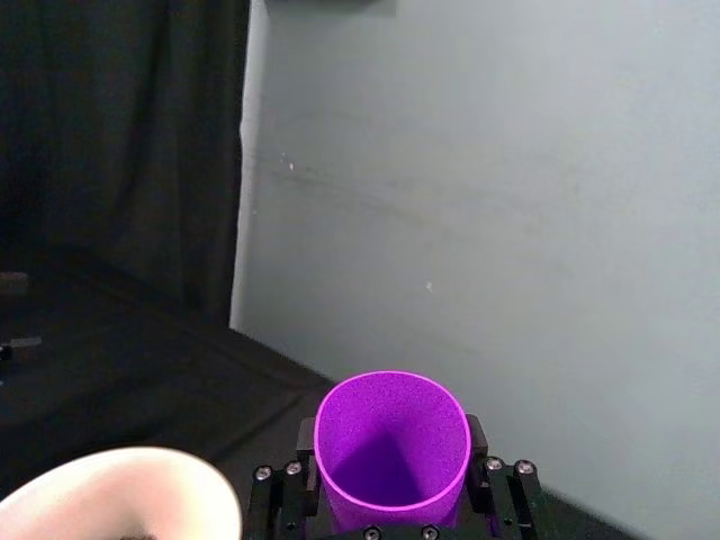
How much distance separates the camera from the point at <574, 306>?

63.8 cm

Seen from the camera, which is farther off, the point at <476, 198> or the point at <315, 100>?

the point at <315, 100>

depth check: the point at <480, 450> beyond the point at <325, 115>? Write 1 for yes and 0 for no.

0

Identify whichever of the point at <500, 341> and the point at <18, 296> lies farther from the camera.

the point at <500, 341>

